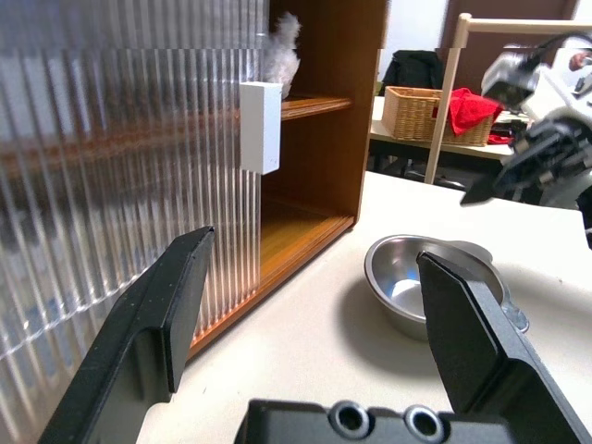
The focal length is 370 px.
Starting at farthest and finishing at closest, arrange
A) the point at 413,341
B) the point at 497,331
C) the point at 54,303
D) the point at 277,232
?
the point at 277,232
the point at 413,341
the point at 54,303
the point at 497,331

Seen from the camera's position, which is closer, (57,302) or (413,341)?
(57,302)

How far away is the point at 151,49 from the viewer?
17.8 cm

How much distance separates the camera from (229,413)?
0.240 metres

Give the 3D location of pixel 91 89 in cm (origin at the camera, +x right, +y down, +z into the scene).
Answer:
(-9.0, -5.9, 15.9)

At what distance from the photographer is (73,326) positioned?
18.3 cm

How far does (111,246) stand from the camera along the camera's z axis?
0.621ft

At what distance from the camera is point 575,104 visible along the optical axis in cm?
29.6

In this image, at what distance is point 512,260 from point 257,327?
31.1 cm

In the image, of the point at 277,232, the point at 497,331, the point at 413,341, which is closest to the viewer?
the point at 497,331

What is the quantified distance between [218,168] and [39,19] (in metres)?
0.121

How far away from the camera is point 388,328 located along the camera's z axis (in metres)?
0.318

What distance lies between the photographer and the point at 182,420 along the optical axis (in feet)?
0.767

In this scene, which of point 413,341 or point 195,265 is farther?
point 413,341

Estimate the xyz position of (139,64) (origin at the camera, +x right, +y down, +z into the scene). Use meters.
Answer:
(-0.076, -0.077, 0.175)

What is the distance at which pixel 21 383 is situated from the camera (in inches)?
6.66

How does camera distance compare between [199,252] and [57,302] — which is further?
[57,302]

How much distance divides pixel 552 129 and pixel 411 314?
0.193 meters

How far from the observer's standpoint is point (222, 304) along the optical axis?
285mm

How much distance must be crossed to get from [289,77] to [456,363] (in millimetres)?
311

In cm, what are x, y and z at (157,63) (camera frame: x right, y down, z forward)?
(-7.0, -8.1, 18.3)

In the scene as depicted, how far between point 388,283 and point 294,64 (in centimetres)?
23.0

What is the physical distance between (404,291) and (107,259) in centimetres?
27.4
